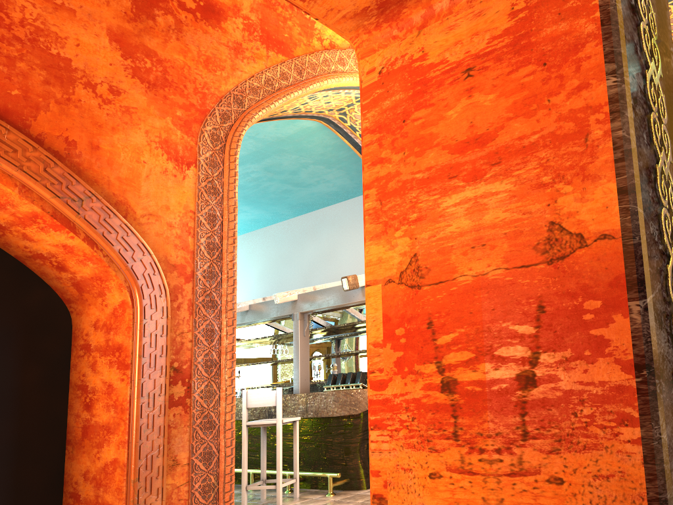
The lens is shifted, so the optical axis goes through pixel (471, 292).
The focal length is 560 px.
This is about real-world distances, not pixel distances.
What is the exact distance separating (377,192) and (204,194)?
7.56 feet

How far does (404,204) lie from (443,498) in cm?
110

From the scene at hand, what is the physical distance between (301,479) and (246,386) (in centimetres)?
386

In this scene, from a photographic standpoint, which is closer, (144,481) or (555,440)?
(555,440)

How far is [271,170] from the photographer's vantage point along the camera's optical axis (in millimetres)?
8089

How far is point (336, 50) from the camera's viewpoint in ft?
17.2

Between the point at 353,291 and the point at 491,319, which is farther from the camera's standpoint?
the point at 353,291

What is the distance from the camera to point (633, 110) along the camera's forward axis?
1.77 m

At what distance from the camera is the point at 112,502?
3379mm

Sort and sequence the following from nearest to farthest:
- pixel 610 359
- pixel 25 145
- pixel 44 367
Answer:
pixel 610 359 → pixel 25 145 → pixel 44 367

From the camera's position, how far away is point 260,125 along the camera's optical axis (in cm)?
672

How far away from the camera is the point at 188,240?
3.86 metres

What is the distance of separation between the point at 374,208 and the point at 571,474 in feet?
4.21

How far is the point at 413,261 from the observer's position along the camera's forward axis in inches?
83.9

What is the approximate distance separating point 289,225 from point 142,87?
676 centimetres

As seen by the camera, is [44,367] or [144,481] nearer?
[144,481]

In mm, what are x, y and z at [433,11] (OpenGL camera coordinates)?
(-166, 1090, -2172)

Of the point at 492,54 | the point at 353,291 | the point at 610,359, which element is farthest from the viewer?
the point at 353,291

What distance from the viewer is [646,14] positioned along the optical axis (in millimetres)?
2050

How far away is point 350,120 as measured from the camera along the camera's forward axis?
6.54 meters

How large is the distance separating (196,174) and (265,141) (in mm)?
3435

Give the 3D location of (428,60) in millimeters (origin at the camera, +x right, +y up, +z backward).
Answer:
(-182, 906, -2188)

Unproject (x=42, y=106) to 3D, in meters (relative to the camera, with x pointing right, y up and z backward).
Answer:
(-2.49, 1.07, -3.22)
